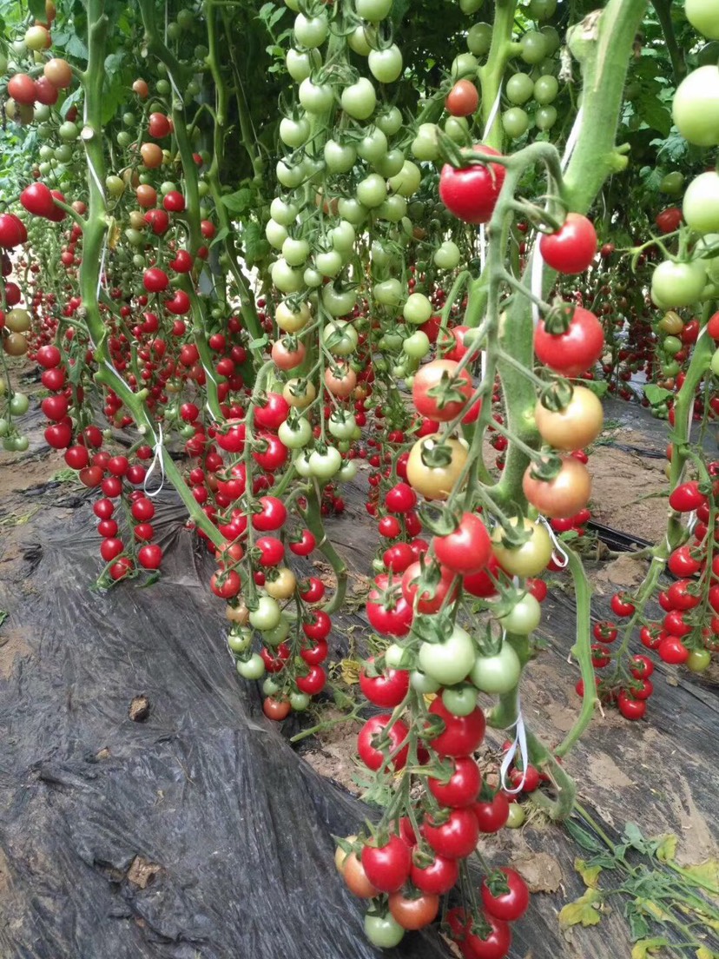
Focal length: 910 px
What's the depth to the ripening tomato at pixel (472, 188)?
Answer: 16.4 in.
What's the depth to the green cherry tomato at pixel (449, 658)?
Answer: 17.5 in.
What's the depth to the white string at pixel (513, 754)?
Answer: 23.1 in.
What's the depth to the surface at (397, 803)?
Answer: 21.0 in.
